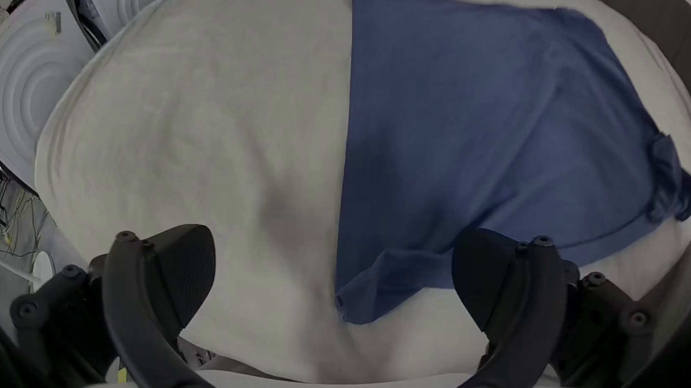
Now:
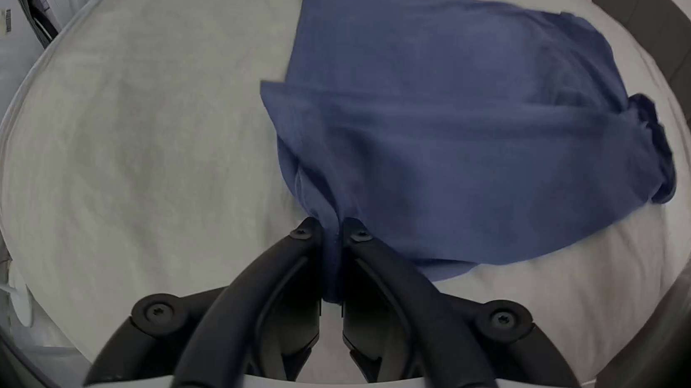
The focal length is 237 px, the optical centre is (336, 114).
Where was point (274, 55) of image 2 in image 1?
[339, 43]
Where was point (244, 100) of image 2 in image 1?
[323, 70]
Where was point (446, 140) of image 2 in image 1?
[465, 91]
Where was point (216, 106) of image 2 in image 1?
[301, 74]
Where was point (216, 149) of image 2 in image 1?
[307, 99]
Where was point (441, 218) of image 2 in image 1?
[468, 137]
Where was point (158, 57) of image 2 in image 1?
[240, 47]
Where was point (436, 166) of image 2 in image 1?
[461, 105]
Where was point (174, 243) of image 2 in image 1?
[276, 162]
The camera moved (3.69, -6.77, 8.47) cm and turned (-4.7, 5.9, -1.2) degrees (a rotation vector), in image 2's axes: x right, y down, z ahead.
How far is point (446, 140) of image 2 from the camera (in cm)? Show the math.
In image 1: (465, 91)
Lens distortion: too large to triangulate
Depth ≈ 18.0 cm
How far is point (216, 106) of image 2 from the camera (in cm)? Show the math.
In image 1: (301, 74)
Lens distortion: too large to triangulate
Depth ≈ 19.9 cm
